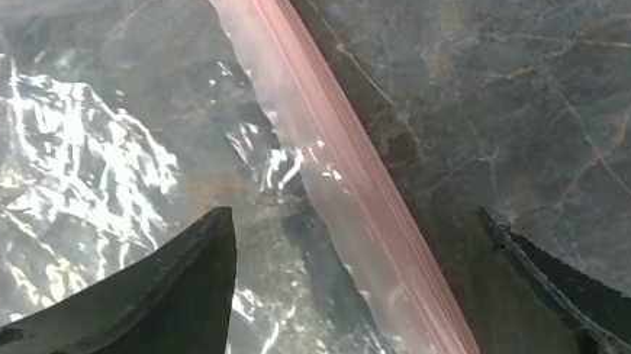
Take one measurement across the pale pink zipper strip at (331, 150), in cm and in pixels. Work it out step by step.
True size ≈ 1.9 cm
Opposite edges: (302, 167), (364, 132)
Apparent size = √((364 - 302)² + (167 - 132)²) = 71 px
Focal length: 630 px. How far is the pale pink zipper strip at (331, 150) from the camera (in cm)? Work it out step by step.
Distance = focal length · true size / apparent size = 630 · 1.9 / 71 = 16.9 cm
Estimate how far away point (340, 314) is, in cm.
16.4
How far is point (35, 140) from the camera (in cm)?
18.8
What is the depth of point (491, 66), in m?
0.152
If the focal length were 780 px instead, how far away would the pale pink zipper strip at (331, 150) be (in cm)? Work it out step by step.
Distance = focal length · true size / apparent size = 780 · 1.9 / 71 = 20.9 cm
